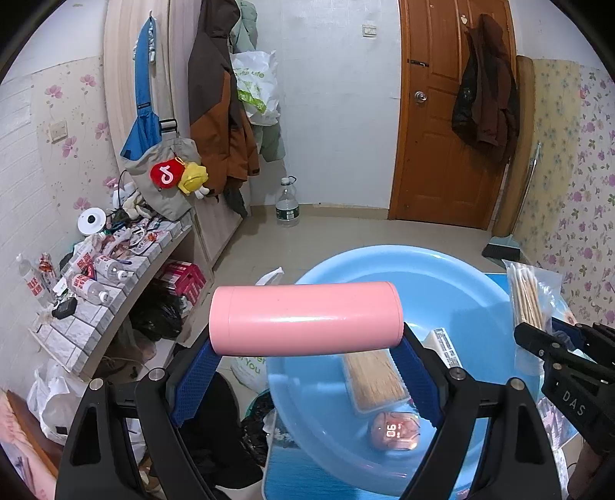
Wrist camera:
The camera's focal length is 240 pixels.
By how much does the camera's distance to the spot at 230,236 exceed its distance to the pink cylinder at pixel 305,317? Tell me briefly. Depth difference is 126.4 cm.
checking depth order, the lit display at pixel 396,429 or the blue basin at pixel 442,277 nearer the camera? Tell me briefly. The lit display, it seems.
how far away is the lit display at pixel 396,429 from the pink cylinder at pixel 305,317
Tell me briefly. Around 16.8 cm, point to point.
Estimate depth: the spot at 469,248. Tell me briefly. About 135.1 cm from the camera.
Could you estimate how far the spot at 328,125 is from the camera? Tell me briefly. It's about 128.5 cm away.
